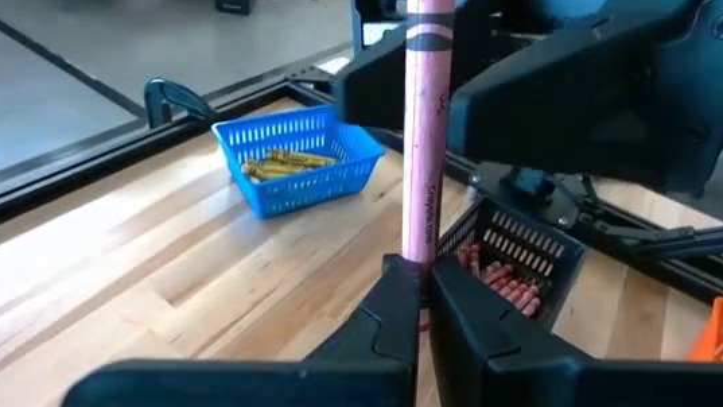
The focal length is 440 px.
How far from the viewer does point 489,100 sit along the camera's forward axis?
7.7 cm

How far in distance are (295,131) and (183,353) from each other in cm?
27.7

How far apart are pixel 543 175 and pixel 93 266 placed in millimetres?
450

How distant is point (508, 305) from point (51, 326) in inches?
14.62

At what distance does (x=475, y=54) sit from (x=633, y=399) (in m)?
0.124

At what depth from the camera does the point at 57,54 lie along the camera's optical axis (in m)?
2.454

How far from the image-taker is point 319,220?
1.505 ft

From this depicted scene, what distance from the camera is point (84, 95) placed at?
7.130 feet

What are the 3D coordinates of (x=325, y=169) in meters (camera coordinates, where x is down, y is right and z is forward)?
(-0.034, -0.036, 0.438)

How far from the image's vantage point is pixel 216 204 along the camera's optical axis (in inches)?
17.95

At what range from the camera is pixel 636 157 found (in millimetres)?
103

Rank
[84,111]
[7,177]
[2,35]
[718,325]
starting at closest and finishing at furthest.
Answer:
[718,325], [7,177], [84,111], [2,35]

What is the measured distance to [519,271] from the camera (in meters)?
0.424

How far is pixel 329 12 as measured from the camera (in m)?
3.603

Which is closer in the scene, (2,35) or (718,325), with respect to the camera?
(718,325)

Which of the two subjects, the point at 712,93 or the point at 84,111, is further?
the point at 84,111

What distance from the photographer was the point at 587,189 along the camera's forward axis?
514mm

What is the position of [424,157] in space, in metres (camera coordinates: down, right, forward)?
(-0.009, 0.013, 0.087)

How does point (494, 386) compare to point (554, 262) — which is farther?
point (554, 262)

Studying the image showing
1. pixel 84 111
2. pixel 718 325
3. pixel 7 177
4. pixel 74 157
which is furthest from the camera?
pixel 84 111

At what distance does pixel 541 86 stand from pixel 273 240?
1.219 feet

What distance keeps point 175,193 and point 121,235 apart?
70mm

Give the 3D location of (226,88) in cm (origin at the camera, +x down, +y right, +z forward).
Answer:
(-63.1, -73.3, 241.6)
